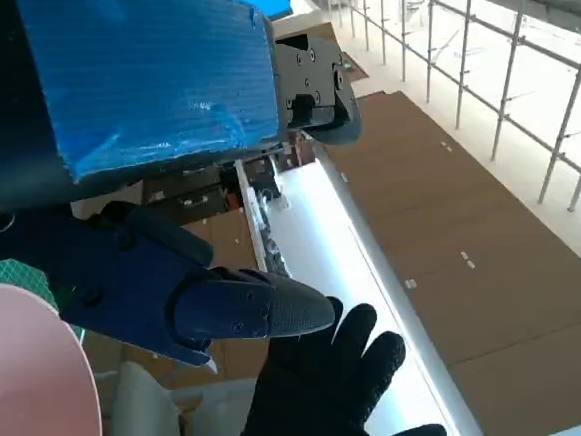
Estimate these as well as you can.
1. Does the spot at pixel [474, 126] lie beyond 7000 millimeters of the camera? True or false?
false
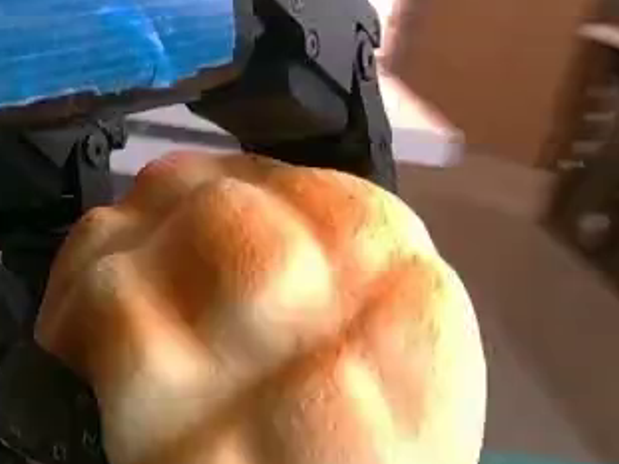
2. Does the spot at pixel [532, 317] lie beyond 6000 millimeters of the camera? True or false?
false
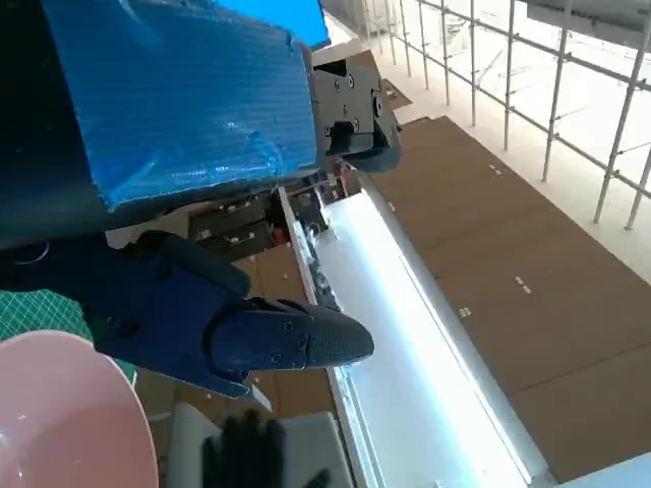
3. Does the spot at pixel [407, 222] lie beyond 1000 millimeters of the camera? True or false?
true
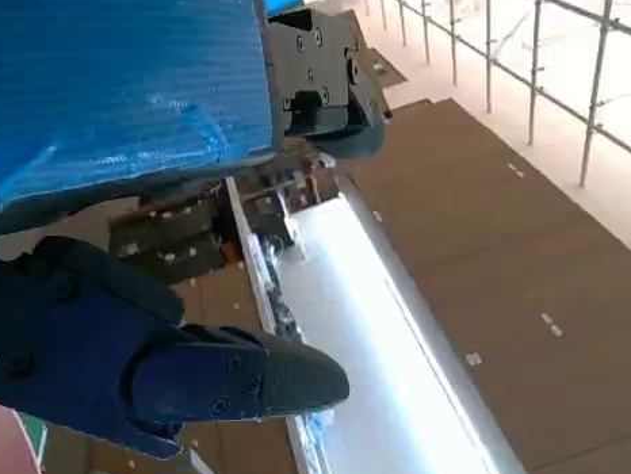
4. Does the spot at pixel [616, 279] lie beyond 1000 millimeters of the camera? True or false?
true
